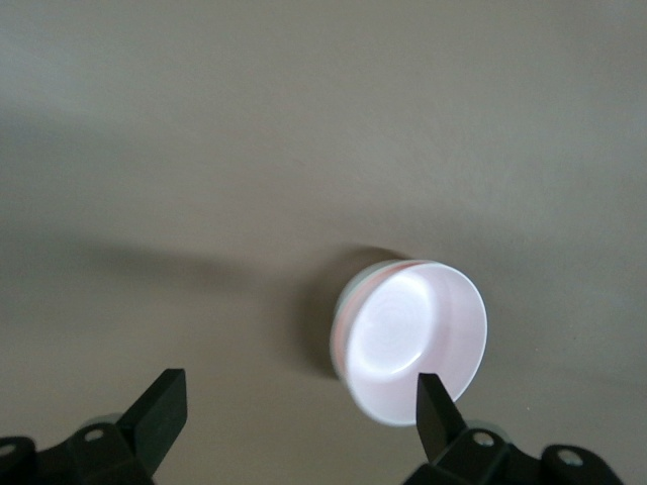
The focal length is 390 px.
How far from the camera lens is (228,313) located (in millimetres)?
302

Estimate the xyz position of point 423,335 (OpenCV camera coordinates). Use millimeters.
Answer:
(77, 71, 313)

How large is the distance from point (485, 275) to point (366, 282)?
118 millimetres

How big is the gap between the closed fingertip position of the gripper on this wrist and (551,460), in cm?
9.6

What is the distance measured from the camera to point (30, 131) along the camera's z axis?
0.256 meters

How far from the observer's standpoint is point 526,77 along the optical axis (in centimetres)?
30.6

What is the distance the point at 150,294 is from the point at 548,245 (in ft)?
1.080

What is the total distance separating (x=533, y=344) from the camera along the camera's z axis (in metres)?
0.355

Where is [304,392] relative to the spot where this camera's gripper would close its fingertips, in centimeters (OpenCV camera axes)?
(-0.8, 5.9, 16.1)

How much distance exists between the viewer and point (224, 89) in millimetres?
270

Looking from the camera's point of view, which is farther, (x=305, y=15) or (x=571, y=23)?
(x=571, y=23)

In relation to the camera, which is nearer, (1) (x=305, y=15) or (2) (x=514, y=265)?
(1) (x=305, y=15)

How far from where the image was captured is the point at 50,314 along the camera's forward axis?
28.0 cm

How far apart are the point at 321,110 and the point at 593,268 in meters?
0.280

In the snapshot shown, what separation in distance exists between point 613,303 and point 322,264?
0.913ft

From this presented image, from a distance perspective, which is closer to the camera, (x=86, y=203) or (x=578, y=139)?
(x=86, y=203)

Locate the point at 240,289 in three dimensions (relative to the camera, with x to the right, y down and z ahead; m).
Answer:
(-0.066, 0.033, 0.300)

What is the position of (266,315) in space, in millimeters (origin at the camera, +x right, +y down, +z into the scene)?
(-47, 54, 307)

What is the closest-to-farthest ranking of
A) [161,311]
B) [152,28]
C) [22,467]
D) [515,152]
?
[22,467], [152,28], [161,311], [515,152]

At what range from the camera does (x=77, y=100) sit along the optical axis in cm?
25.7

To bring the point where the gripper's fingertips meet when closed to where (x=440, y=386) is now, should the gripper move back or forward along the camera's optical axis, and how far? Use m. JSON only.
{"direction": "back", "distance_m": 0.028}

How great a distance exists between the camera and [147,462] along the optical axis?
0.119 meters

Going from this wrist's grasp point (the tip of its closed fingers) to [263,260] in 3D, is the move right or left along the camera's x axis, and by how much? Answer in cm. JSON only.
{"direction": "left", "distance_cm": 3.8}

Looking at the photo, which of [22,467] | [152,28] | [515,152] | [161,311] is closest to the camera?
[22,467]

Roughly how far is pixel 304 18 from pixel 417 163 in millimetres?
131

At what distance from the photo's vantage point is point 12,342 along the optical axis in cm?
27.9

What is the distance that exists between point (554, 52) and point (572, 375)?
28.8 cm
